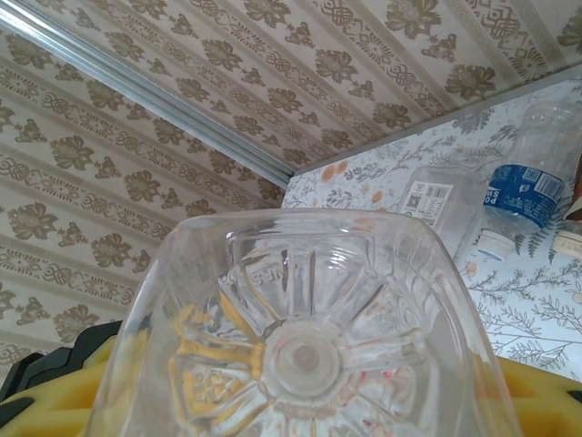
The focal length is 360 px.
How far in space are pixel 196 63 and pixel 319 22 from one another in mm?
259

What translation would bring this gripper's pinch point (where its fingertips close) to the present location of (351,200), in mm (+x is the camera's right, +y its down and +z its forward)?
(102, -67, 541)

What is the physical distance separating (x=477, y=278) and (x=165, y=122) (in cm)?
66.7

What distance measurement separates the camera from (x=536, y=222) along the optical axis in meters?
0.330

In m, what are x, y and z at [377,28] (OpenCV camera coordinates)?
(0.111, -0.249, 0.464)

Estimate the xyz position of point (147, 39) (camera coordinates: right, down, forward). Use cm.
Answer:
(-25.4, -31.0, 61.1)

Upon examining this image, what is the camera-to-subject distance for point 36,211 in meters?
0.616

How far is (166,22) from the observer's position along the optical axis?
1.840 ft

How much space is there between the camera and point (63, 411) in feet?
0.191

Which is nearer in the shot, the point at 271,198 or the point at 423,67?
the point at 423,67

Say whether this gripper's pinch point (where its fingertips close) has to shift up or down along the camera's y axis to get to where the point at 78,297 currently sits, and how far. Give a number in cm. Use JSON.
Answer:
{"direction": "down", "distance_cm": 10.8}

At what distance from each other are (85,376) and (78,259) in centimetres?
67.6

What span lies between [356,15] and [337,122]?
23.3 cm

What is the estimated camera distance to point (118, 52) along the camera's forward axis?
66.6cm

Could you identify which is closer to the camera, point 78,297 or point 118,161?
point 78,297

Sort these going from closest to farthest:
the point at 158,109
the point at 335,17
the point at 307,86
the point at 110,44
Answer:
the point at 335,17 → the point at 307,86 → the point at 110,44 → the point at 158,109

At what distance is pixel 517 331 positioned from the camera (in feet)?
1.110

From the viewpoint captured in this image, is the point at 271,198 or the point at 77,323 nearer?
the point at 77,323

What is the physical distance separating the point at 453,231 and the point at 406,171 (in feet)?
0.482

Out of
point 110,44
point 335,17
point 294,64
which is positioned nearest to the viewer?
point 335,17

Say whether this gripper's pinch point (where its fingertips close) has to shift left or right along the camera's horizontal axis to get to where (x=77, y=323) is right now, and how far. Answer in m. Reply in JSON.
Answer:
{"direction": "left", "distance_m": 0.390}

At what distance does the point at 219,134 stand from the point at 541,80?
1.988ft

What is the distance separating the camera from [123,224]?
0.695 meters

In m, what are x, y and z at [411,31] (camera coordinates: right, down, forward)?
(0.152, -0.240, 0.453)

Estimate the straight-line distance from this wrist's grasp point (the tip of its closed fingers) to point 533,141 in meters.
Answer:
0.424

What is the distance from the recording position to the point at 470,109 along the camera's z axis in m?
0.512

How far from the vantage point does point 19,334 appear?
58.4cm
